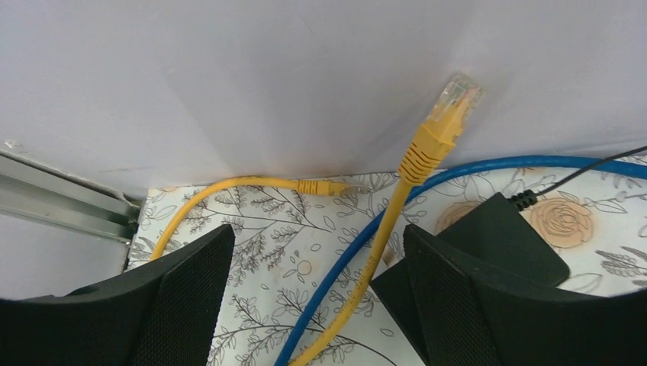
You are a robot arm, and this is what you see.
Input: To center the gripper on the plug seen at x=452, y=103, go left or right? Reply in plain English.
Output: The plug seen at x=452, y=103 is positioned to the gripper's right.
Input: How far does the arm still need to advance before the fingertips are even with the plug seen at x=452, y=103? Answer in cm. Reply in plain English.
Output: The forward offset of the plug seen at x=452, y=103 from the gripper's fingertips along the approach axis is 1.4 cm.
